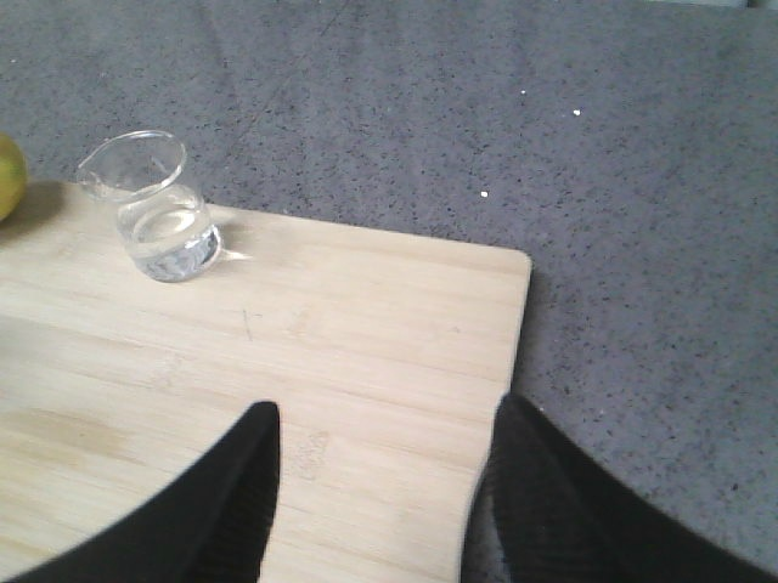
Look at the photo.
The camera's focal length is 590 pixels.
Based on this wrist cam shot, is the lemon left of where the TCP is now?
yes
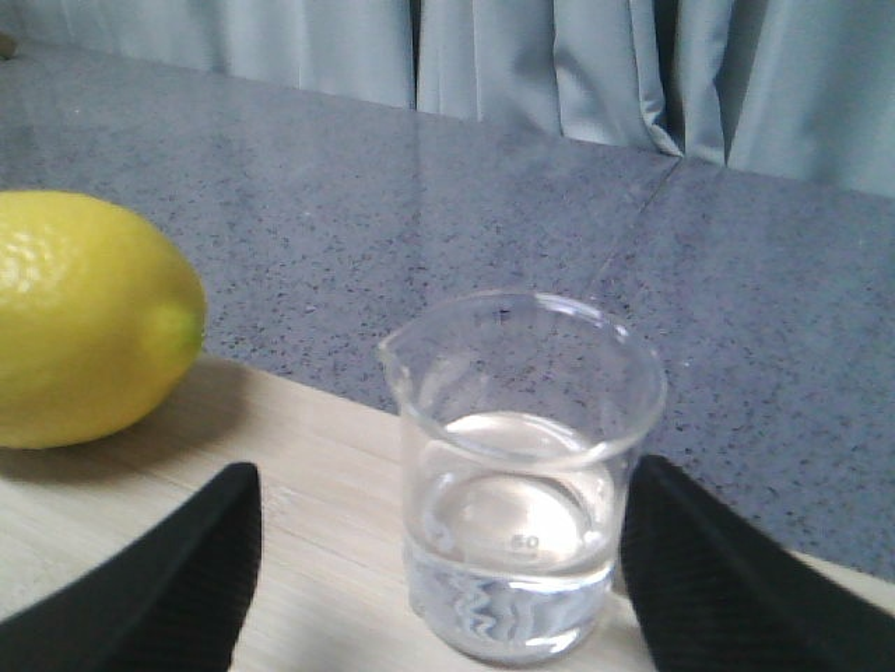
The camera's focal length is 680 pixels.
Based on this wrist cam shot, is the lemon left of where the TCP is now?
yes
